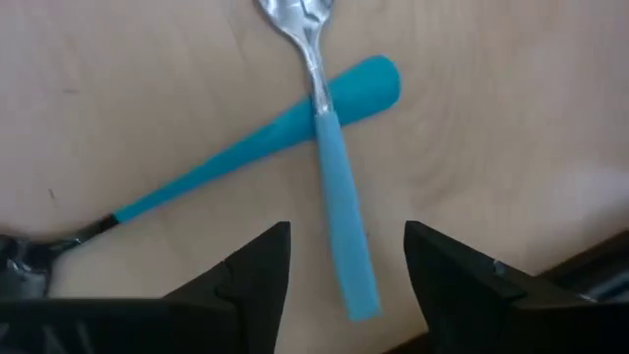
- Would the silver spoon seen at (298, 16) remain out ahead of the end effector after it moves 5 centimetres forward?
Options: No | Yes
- No
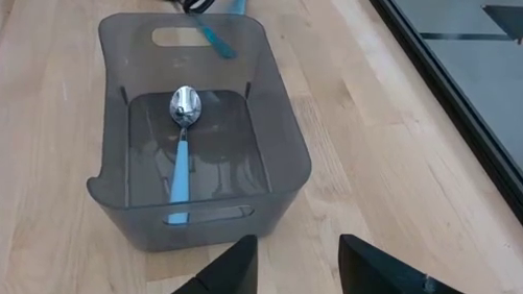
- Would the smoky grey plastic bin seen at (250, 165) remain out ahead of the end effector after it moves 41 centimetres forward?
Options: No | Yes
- No
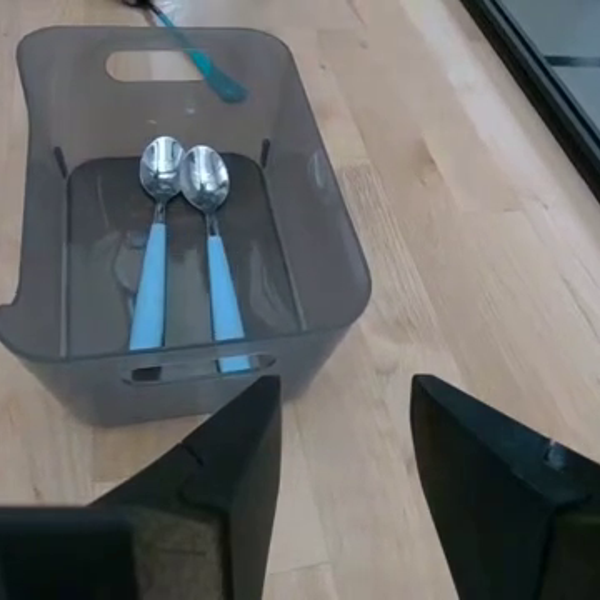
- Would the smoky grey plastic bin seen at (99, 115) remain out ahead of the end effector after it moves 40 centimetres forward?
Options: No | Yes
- No
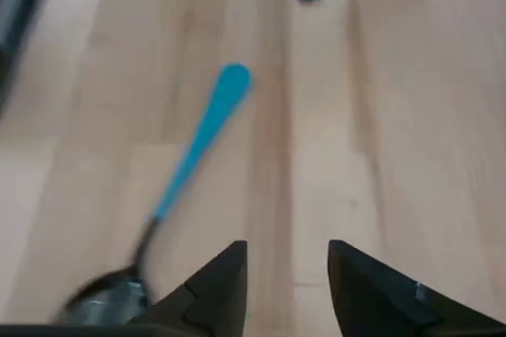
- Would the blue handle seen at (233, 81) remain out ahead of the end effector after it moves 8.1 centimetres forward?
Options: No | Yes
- Yes
